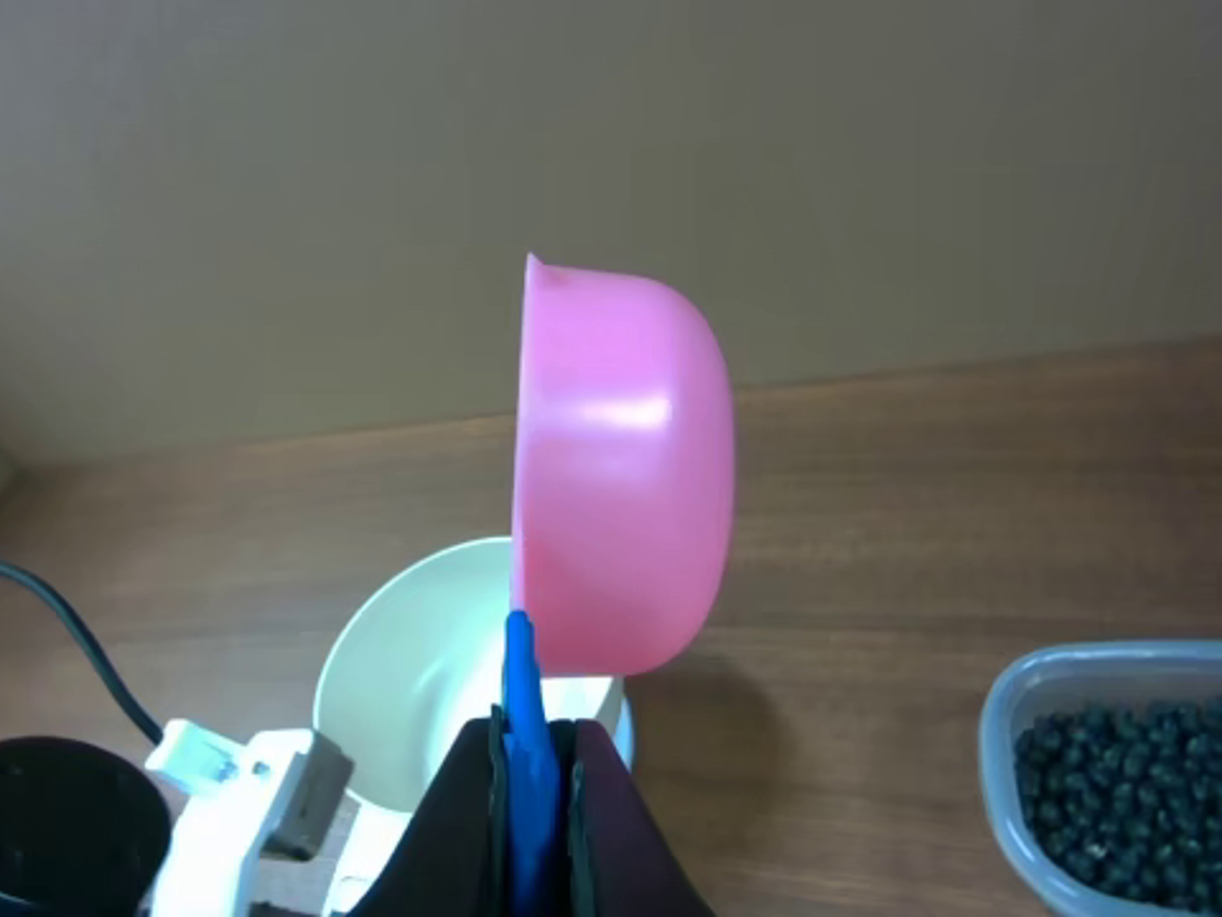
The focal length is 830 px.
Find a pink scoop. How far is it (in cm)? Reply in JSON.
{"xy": [622, 500], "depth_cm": 10.7}
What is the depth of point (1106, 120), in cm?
47.1
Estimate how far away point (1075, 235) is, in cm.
52.0
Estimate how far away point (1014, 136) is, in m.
0.488
